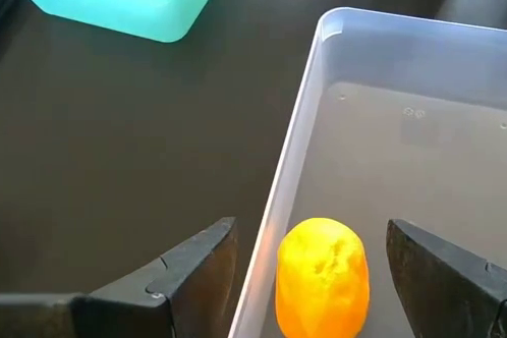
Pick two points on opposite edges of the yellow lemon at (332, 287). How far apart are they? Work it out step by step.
Real size ≈ 5.1 cm
Edge pixels: (275, 287), (369, 287)
Apparent size = 369 - 275 = 94 px
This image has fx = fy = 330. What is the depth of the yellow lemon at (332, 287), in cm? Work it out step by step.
Depth = focal length × real size / apparent size = 330 × 5.1 / 94 = 17.9 cm
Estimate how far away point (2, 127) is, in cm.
28.3
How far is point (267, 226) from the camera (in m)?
0.175
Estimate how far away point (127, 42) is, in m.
0.320
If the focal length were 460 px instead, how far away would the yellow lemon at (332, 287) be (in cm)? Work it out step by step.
Depth = focal length × real size / apparent size = 460 × 5.1 / 94 = 25.0 cm
